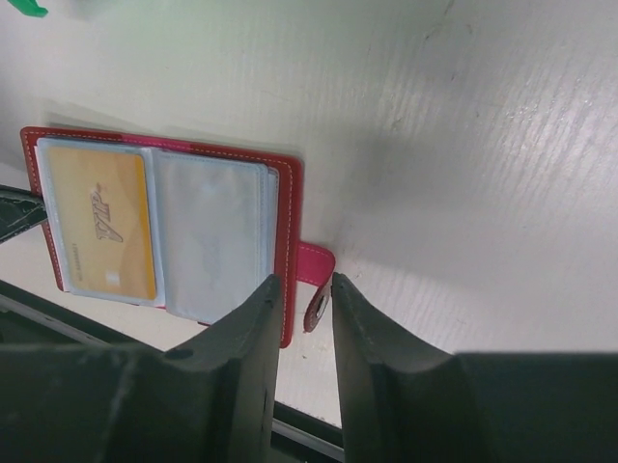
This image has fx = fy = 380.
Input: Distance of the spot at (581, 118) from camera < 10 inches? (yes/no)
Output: yes
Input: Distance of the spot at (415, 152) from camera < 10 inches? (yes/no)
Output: yes
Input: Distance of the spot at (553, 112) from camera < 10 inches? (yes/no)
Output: yes
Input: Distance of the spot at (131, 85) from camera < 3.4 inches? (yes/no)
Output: no
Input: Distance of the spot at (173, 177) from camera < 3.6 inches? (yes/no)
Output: no
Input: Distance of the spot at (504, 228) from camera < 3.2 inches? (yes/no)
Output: no
